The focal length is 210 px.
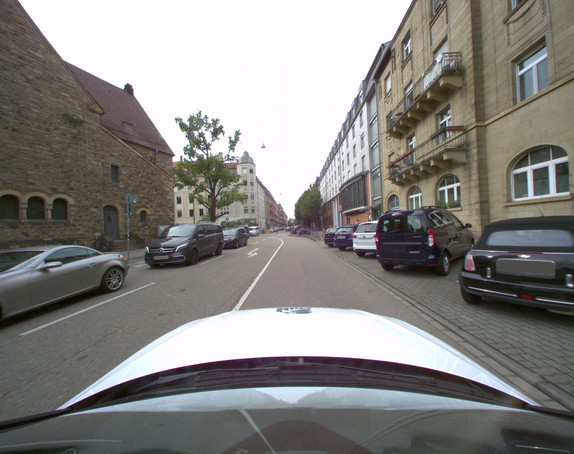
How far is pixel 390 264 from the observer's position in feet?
22.0

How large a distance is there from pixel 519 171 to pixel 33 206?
25911mm

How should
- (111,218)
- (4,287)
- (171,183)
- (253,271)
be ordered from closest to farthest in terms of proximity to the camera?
(4,287) < (253,271) < (111,218) < (171,183)

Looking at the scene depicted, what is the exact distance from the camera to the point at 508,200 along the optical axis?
8.95 m

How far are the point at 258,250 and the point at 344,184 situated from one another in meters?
21.8

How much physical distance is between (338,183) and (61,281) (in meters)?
41.4

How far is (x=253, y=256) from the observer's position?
11184 millimetres

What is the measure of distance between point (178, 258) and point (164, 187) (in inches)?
665

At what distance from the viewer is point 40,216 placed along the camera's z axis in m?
13.8

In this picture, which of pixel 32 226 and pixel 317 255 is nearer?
pixel 317 255

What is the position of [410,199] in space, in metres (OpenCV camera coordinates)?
(8.98, -1.94, 16.14)

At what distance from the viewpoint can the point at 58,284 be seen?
4.30m

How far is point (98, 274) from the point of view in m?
5.15

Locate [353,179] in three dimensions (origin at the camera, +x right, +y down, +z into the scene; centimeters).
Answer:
(822, -606, 2827)

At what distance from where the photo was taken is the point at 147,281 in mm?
6306

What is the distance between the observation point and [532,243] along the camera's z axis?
321 cm

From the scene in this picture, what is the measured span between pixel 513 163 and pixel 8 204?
85.7 ft

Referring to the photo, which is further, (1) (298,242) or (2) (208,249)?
(1) (298,242)

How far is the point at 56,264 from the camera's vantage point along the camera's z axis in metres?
4.19

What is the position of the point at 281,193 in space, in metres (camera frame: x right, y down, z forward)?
(-2.13, -6.86, 46.25)

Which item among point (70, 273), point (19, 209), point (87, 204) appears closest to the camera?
point (70, 273)

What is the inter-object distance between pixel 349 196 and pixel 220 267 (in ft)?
84.8

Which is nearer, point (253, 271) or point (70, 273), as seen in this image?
point (70, 273)
